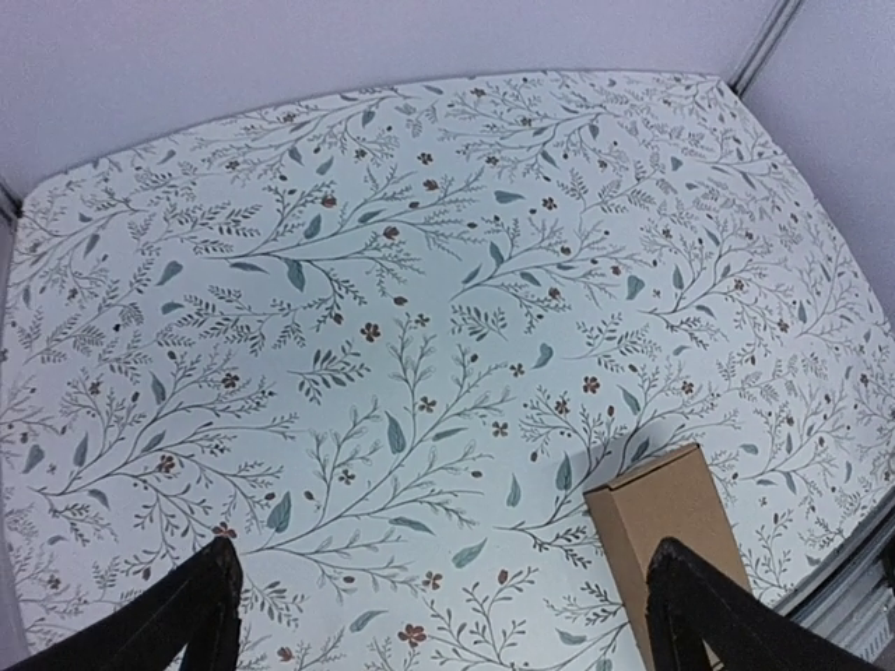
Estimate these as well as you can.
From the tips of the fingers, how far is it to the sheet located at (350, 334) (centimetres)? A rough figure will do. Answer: 32 centimetres away.
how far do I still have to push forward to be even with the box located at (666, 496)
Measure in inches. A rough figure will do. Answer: About 7 inches.
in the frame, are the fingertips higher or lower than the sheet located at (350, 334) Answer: In the frame, the fingertips appear lower than the sheet located at (350, 334).
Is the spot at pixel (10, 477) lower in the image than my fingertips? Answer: No.
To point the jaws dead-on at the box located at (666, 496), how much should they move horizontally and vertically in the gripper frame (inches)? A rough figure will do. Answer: The alignment correction needed for the box located at (666, 496) in gripper coordinates is 7 inches right and 6 inches down.
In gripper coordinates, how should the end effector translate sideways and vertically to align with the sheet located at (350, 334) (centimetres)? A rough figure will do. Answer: The gripper should go 8 centimetres left and 9 centimetres down.
